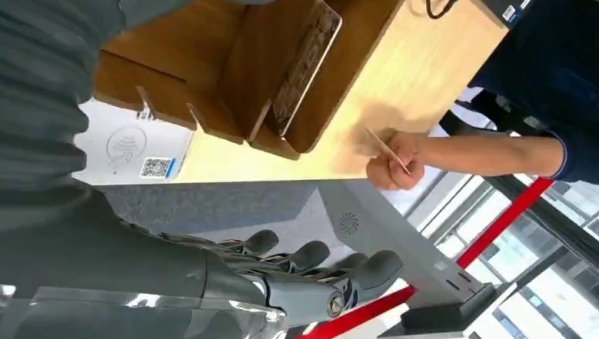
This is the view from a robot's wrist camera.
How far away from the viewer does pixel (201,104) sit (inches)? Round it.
Pixel (201,104) is at a depth of 7 in.
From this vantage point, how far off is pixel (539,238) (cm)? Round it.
The distance between the lens and pixel (539,238) is 296 cm.
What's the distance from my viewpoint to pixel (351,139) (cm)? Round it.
The camera is separated from pixel (351,139) by 47 cm.
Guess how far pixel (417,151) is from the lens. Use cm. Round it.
The estimated depth of pixel (417,151) from the camera is 50 cm.
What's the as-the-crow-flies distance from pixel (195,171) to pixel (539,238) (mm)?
The 3D distance between pixel (195,171) and pixel (539,238) comes to 3541 mm.
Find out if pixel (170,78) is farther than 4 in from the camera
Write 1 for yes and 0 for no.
1
